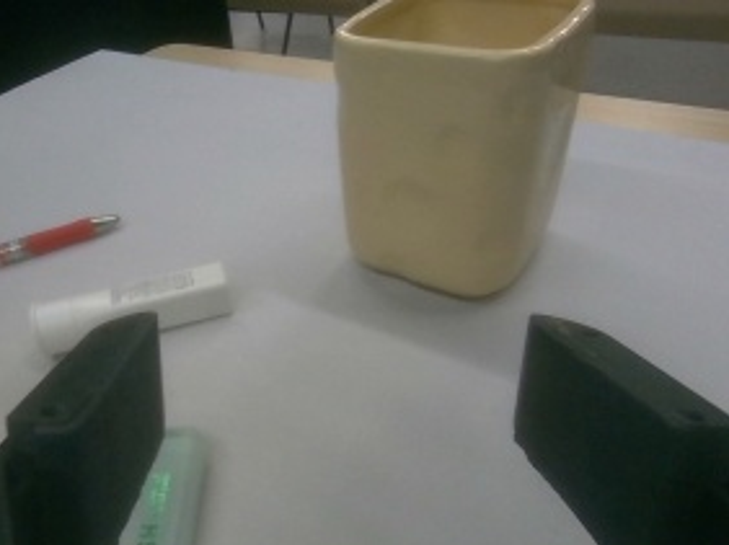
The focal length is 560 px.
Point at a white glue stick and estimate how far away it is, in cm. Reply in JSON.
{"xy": [184, 295], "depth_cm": 25.6}
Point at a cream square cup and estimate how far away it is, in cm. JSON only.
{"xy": [458, 71], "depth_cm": 19.1}
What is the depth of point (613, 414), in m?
0.074
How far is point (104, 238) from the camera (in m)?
0.335
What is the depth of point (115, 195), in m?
0.373
